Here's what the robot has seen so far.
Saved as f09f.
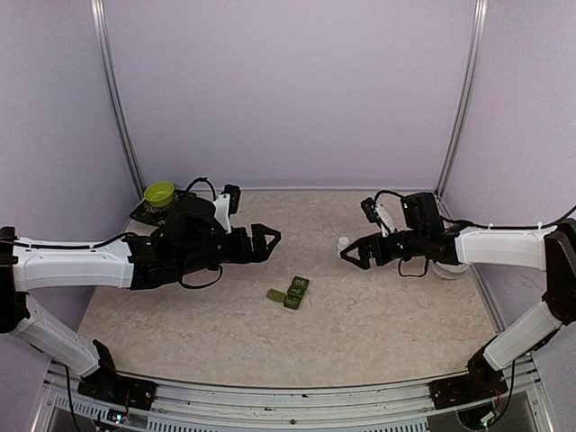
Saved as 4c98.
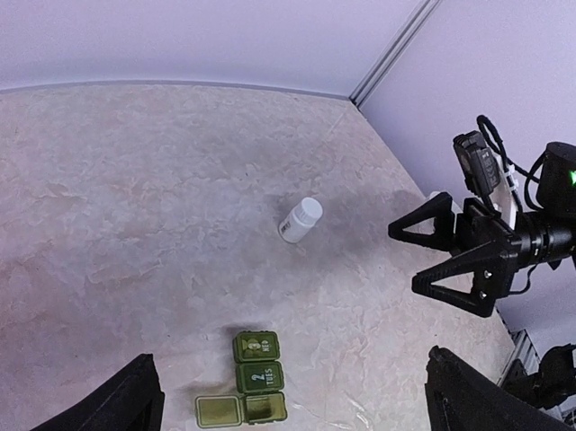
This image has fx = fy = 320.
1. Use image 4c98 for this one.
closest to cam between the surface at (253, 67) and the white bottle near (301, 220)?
the white bottle near (301, 220)
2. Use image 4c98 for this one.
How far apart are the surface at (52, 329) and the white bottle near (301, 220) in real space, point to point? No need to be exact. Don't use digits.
two hundred eighty-nine millimetres
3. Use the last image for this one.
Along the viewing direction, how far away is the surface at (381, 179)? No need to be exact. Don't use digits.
six hundred four millimetres
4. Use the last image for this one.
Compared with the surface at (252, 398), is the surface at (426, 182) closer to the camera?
no
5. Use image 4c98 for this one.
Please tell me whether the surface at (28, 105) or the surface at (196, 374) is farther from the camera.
the surface at (28, 105)
